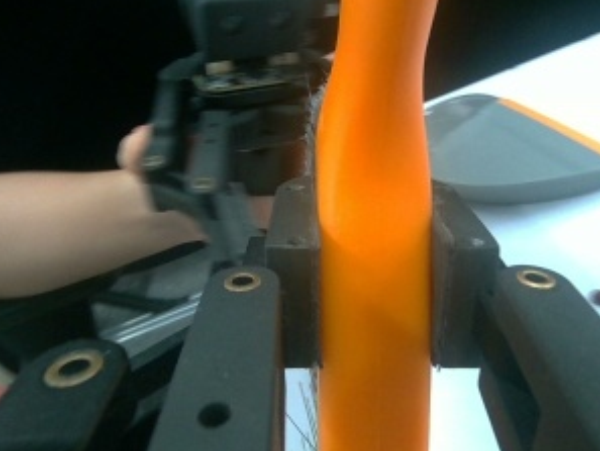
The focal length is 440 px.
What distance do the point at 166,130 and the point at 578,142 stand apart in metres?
0.328

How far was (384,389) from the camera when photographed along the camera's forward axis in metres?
0.082

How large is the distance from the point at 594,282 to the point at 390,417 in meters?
0.224

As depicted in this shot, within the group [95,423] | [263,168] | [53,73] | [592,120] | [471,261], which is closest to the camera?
[95,423]

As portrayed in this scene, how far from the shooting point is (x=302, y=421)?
243 millimetres

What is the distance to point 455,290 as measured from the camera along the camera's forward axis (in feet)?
0.247

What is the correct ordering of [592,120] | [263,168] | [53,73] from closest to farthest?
[263,168]
[592,120]
[53,73]

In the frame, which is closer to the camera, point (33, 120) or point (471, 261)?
point (471, 261)

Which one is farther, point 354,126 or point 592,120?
point 592,120

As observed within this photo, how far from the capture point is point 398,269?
0.255 feet

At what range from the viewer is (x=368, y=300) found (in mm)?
79

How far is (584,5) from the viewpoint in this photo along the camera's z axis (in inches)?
42.00

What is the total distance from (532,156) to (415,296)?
0.325 m

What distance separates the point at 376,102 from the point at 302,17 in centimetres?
13.0

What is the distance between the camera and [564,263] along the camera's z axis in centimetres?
26.1

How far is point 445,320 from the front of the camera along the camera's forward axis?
0.078 metres

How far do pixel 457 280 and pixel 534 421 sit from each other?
2.4 cm

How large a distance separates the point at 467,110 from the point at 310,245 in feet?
1.361

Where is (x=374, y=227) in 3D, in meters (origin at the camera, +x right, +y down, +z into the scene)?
(0.013, 0.000, 0.075)

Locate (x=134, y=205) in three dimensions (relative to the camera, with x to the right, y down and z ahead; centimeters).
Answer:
(-10.8, -1.3, 29.7)

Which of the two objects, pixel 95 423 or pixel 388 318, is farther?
pixel 388 318

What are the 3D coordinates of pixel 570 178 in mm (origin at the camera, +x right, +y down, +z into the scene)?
(186, -32, 288)

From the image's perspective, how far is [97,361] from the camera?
0.206ft
